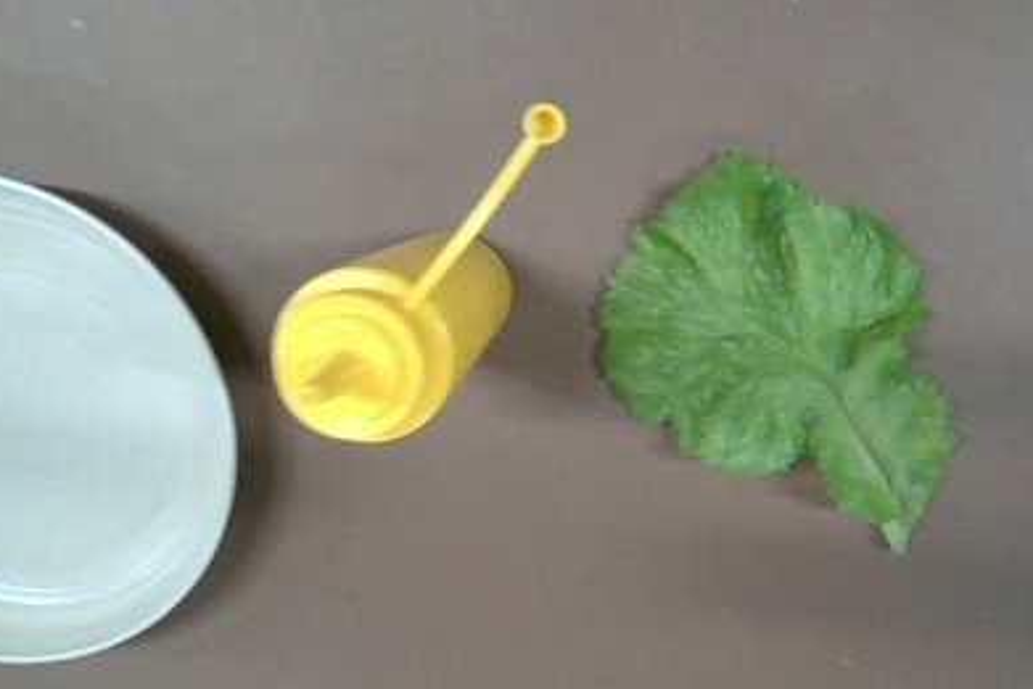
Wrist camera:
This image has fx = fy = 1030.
A speaker who always confuses left and right asks for 'the left one' of the lettuce leaf and the yellow squeeze bottle at [379, 336] in this picture. Which do they actually want, the yellow squeeze bottle at [379, 336] or the lettuce leaf?
the lettuce leaf
Viewed in portrait after a clockwise quarter-turn, does the lettuce leaf lie toward the bottom or top?
bottom
For which would a laser rangefinder at the camera measure a longer light flight time: the lettuce leaf or the yellow squeeze bottle at [379, 336]?
the lettuce leaf
If the lettuce leaf were picked up and set down right beside the yellow squeeze bottle at [379, 336], would it have moved mostly away from the camera or toward the camera?
toward the camera
